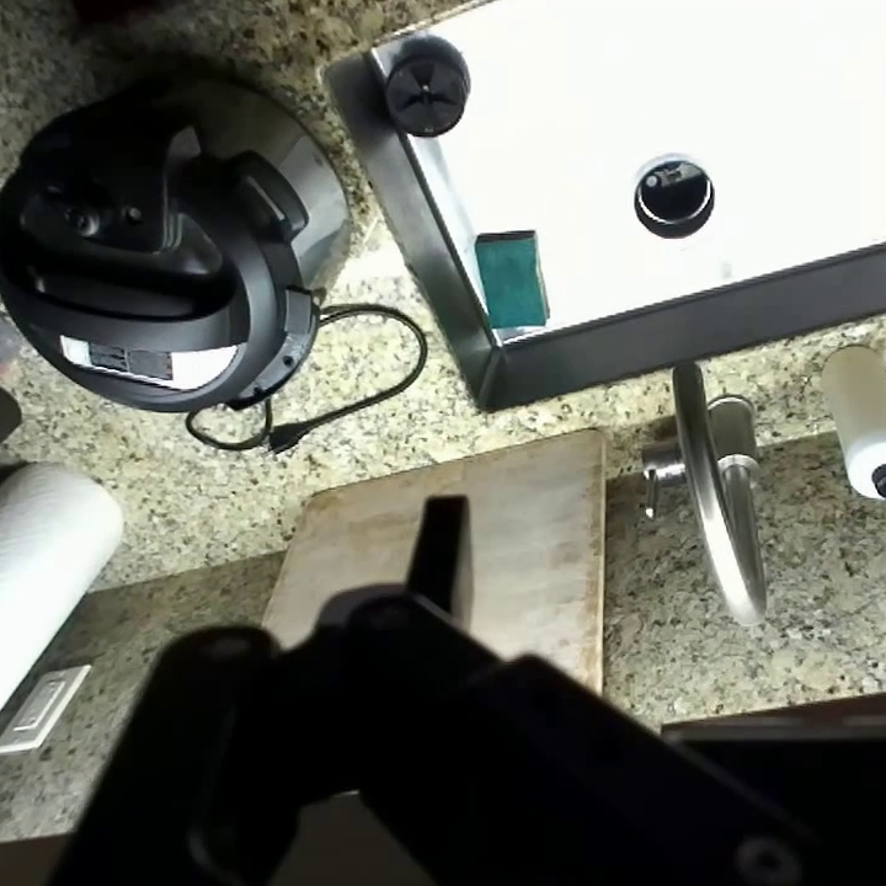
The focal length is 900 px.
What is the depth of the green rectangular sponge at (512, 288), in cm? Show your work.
Physical size: about 11.6 cm
Endpoints: (503, 233), (519, 326)
Size in pixels = sqrt((519 - 503)^2 + (326 - 233)^2) = 94 px
Depth = focal length * physical size / size in pixels = 900 * 11.6 / 94 = 111.1 cm
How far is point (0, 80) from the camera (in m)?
0.84
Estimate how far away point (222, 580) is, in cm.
116.1
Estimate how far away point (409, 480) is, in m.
1.07
